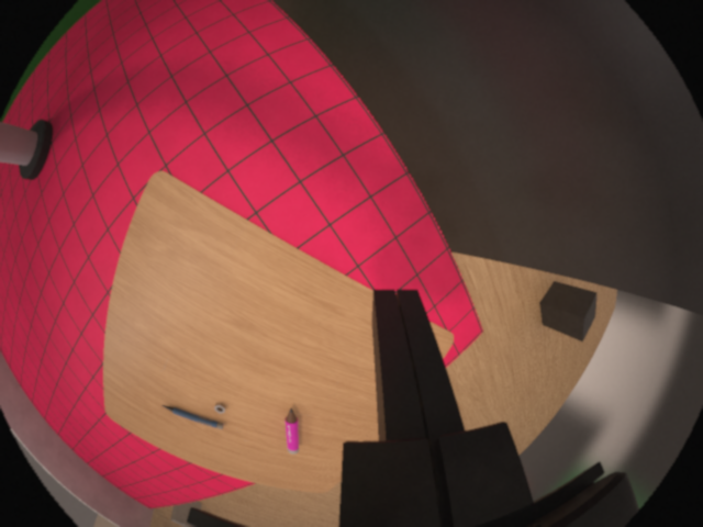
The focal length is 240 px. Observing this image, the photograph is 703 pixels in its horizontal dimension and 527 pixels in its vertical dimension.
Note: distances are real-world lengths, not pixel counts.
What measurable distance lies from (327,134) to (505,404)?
93.65 inches

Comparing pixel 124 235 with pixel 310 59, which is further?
pixel 310 59

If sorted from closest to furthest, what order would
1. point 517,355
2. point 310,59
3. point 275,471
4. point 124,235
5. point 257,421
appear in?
point 124,235 < point 310,59 < point 257,421 < point 275,471 < point 517,355

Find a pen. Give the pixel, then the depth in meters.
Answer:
(194,417), 0.204 meters

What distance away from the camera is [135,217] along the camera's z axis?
6.52 inches

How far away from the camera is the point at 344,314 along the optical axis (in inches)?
9.54

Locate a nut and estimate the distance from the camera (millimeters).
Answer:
(220,405), 212 millimeters

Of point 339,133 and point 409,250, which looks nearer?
point 339,133

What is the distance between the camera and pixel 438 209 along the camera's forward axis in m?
0.53

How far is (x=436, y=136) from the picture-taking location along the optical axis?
37.0 centimetres

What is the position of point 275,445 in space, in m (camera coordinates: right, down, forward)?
(-0.106, 0.253, 0.247)

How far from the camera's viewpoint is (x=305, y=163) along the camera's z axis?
209 millimetres

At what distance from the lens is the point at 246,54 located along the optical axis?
167 millimetres

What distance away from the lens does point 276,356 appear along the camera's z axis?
0.23m

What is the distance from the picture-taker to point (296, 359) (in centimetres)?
23.6

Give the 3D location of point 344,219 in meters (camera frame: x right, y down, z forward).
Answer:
(-0.007, -0.044, 0.228)

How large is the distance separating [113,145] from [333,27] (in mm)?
472

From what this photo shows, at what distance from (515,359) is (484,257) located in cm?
154.2

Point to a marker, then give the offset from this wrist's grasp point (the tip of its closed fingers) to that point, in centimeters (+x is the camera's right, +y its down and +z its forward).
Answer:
(292, 433), offset (-9.5, 18.8, 11.2)

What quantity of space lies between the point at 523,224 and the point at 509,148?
133mm
